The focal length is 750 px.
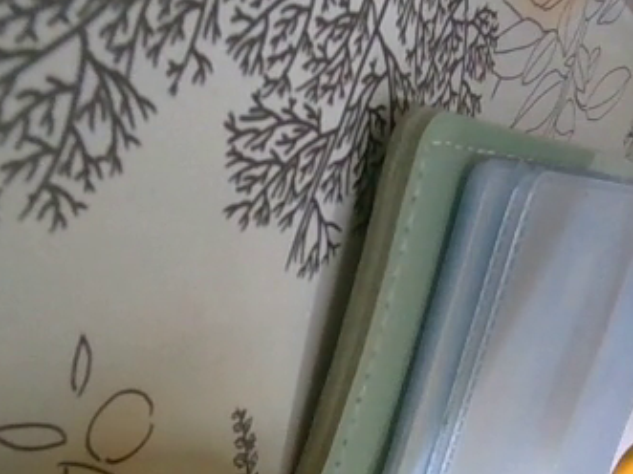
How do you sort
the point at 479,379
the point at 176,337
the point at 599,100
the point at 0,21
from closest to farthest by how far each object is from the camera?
the point at 0,21
the point at 176,337
the point at 479,379
the point at 599,100

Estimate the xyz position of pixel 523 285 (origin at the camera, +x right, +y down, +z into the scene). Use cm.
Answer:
(3.1, 0.7, 11.2)

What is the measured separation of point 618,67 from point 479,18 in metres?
0.057

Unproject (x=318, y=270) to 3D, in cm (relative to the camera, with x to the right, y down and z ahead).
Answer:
(0.0, 0.4, 8.1)

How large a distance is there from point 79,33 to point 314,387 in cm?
5.1

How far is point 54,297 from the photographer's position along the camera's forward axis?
55 mm

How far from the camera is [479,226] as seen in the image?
0.093 meters

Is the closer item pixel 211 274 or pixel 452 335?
pixel 211 274

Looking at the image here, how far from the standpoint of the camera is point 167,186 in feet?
0.200

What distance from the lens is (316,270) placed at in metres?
0.081

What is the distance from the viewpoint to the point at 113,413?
0.063 meters

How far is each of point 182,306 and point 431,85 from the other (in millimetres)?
42

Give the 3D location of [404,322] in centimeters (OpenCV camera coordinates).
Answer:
(1.1, 1.0, 9.0)

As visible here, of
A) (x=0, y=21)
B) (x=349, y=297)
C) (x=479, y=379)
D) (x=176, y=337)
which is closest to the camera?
(x=0, y=21)

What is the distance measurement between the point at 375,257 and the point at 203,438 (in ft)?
0.089

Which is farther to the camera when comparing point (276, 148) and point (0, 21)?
point (276, 148)

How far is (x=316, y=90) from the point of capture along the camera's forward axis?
7.3 cm

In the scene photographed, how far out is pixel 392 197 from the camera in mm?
81

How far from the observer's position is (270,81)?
0.220ft

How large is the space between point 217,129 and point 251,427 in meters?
0.034

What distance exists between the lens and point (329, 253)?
82mm

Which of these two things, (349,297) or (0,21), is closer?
(0,21)
